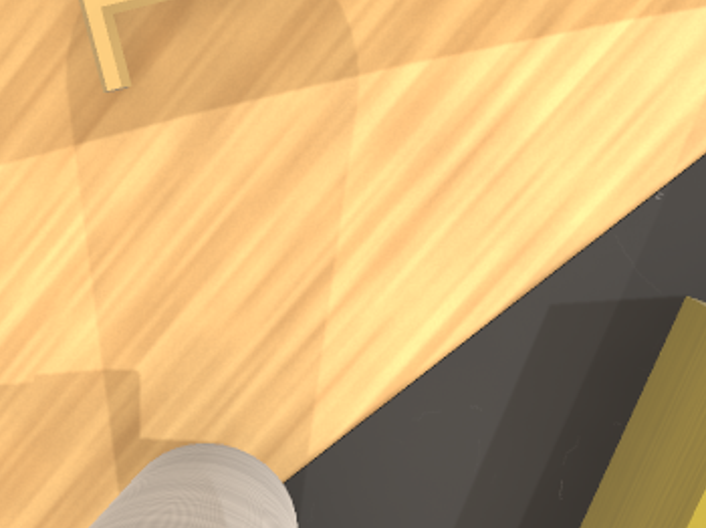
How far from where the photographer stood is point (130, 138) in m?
0.275

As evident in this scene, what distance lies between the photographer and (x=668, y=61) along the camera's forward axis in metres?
0.274

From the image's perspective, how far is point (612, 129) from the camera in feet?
0.907

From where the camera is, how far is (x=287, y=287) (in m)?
0.282

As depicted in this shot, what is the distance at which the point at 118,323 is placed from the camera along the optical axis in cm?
28.3

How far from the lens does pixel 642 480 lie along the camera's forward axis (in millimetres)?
264

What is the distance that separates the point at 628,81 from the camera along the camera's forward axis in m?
0.274

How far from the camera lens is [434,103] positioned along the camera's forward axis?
10.81 inches
